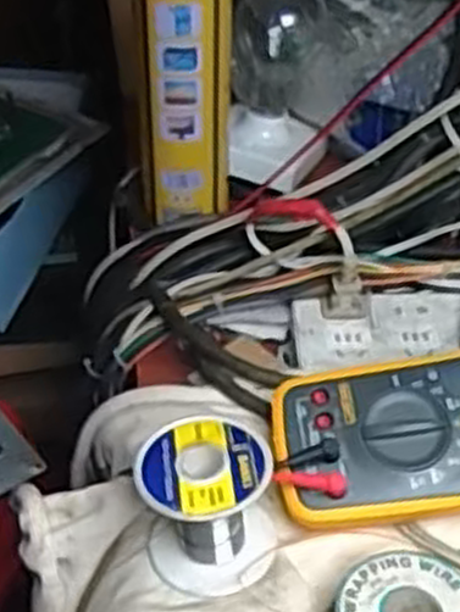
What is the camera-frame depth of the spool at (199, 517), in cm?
48.4
